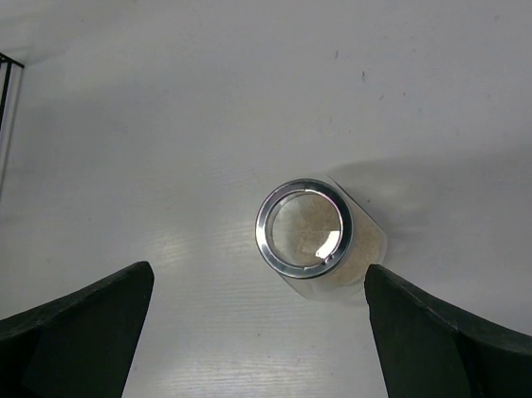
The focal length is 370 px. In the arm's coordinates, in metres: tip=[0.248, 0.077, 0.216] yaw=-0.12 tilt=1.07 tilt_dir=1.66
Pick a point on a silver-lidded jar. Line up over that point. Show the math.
Silver-lidded jar: pixel (318, 239)
Where the gripper would land: (317, 276)
Offset right in the picture ≈ 0.001 m
Offset up in the picture ≈ 0.025 m
Picture right, in the arm's axes = (cos(yaw), sin(yaw)) = (cos(-0.12), sin(-0.12)) = (0.993, -0.120)
Picture up, in the arm's axes = (-sin(yaw), cos(yaw)) = (0.120, 0.993)
Move = offset right · picture right + offset up · picture up = 0.001 · (0.993, -0.120) + 0.025 · (0.120, 0.993) = (0.004, 0.025) m
New position = tip + move = (0.248, 0.077) + (0.004, 0.025) = (0.252, 0.102) m
Length of the move = √(0.004² + 0.025²) = 0.025 m
Already lined up (within 0.02 m)? 0.025 ≥ 0.02, so no
